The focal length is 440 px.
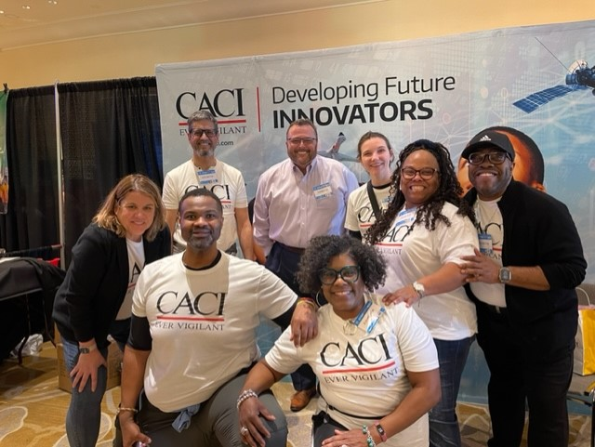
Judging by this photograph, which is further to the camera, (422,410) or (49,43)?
(49,43)

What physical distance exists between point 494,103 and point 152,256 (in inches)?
83.1

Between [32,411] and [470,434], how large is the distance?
8.80 ft

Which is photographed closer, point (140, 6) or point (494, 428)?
point (494, 428)

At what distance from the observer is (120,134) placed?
398 centimetres

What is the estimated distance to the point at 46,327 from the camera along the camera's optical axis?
339cm

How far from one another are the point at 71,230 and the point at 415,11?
11.8ft

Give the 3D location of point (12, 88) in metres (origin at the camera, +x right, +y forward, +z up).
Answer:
(-2.92, 4.54, 1.38)

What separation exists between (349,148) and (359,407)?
1.89 m

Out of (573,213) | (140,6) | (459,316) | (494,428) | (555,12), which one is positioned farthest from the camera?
(140,6)

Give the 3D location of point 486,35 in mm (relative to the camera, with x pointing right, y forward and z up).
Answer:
(1102, 2582, 1094)

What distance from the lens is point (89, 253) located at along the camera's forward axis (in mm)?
1836

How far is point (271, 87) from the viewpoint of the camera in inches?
119

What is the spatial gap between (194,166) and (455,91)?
1658mm

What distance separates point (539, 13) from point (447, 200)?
7.32ft

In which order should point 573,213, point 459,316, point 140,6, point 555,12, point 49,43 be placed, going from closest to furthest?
point 459,316 → point 573,213 → point 555,12 → point 140,6 → point 49,43

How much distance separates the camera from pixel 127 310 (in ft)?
6.58

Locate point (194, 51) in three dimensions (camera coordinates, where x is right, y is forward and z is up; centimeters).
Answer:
(-91, 393, 152)

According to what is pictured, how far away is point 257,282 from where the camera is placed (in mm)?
1729

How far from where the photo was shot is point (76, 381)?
1.90 metres

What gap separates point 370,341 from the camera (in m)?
1.42

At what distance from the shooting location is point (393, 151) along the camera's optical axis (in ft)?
9.38

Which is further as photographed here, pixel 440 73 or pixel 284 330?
pixel 440 73
